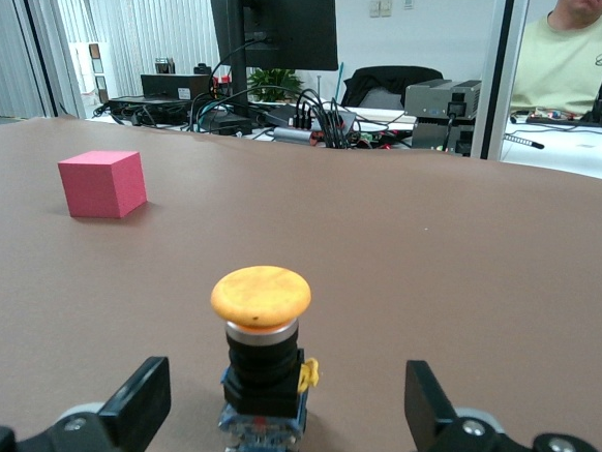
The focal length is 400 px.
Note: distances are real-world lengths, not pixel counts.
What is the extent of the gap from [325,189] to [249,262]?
8.28 inches

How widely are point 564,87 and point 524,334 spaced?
161.7cm

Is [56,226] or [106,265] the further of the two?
[56,226]

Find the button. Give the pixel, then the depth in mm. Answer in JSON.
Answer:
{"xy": [261, 361], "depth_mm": 149}

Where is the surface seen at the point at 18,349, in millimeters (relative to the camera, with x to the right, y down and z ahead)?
(-167, 73, 239)

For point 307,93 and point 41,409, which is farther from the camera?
point 307,93

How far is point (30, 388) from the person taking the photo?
0.210 metres

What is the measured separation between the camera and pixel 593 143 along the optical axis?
846 mm

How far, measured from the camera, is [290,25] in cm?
98.5

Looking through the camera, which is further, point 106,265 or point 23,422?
point 106,265

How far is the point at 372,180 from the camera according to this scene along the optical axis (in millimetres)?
549

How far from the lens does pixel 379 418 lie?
187 millimetres

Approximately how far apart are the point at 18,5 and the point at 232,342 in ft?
4.153

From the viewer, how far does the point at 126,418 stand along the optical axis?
0.118 metres

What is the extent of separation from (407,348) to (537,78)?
1.681m

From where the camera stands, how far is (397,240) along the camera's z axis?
0.373m

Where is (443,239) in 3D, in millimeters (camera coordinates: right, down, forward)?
(134, 13, 374)

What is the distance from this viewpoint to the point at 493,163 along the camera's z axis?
607 millimetres
